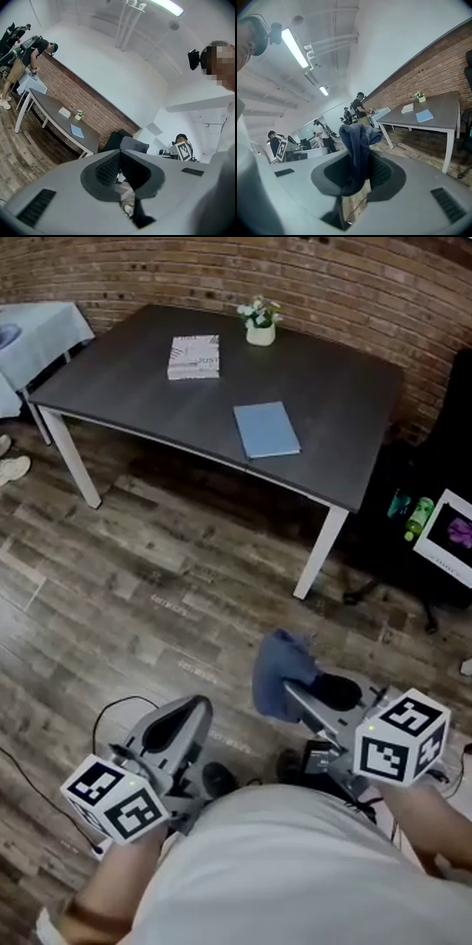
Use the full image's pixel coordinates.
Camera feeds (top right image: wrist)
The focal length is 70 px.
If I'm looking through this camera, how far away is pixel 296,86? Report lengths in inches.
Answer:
98.0 in
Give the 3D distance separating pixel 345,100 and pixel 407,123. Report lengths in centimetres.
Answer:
434.0 cm
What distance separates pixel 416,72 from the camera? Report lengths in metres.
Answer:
0.758 m
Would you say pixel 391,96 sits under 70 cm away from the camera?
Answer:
no
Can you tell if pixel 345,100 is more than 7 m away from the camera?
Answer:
no
